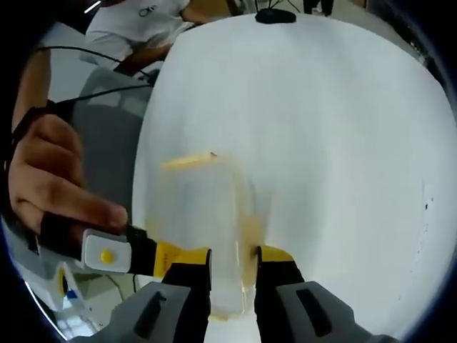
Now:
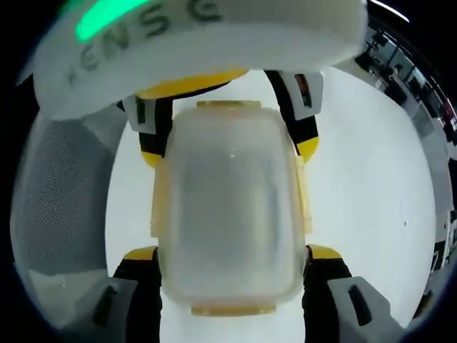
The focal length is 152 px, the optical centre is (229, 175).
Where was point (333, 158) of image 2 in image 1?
[328, 103]
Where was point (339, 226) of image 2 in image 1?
[329, 173]
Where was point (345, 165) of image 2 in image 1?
[345, 111]
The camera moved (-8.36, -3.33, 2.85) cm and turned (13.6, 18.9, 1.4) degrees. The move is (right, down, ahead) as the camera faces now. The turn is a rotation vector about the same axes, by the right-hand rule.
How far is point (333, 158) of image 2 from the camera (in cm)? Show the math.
Same point in image 1: (328, 103)
Lens distortion: too large to triangulate
Depth ≈ 19.2 cm
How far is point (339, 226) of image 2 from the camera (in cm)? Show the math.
Same point in image 1: (329, 173)
Lens distortion: too large to triangulate
Depth ≈ 15.9 cm
